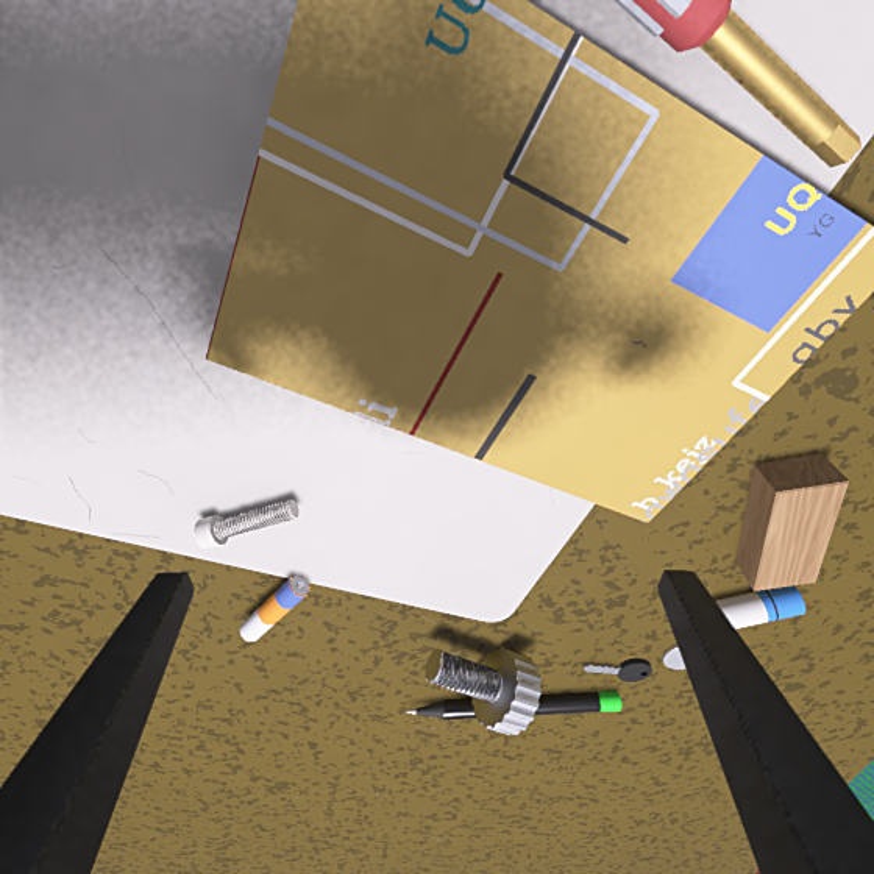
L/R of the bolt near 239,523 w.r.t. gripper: left
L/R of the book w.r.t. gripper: right
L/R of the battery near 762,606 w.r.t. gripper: right
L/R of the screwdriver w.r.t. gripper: right
